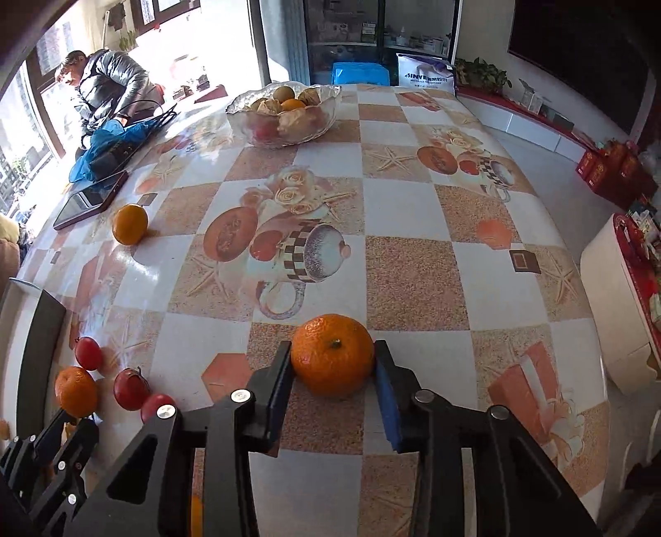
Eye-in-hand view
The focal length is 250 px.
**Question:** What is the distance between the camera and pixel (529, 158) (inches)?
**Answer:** 48.1 inches

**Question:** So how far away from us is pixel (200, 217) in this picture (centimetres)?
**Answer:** 18.1 centimetres

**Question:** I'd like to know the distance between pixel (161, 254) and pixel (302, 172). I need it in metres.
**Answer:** 0.135 metres

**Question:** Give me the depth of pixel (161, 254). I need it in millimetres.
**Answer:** 163 millimetres

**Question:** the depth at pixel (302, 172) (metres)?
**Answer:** 0.205 metres

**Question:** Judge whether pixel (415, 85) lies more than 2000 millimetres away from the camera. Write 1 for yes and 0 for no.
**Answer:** 0

